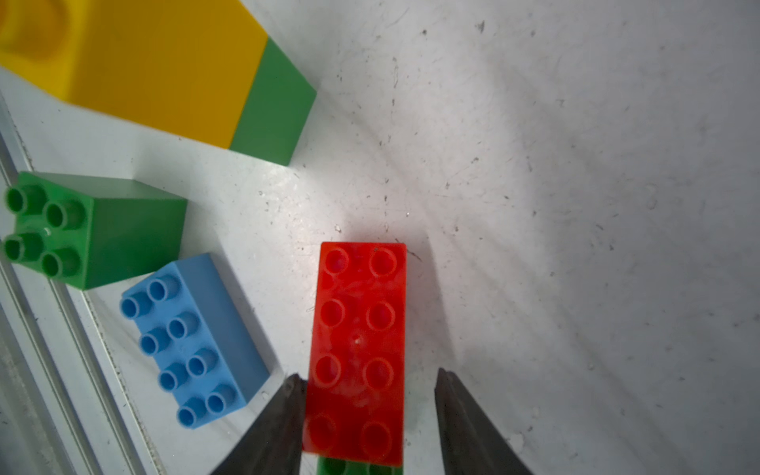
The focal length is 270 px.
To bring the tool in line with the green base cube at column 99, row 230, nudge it left.
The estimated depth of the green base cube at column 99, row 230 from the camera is 4 in.
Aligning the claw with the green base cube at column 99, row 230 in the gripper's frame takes 4 in to the left and 2 in up.
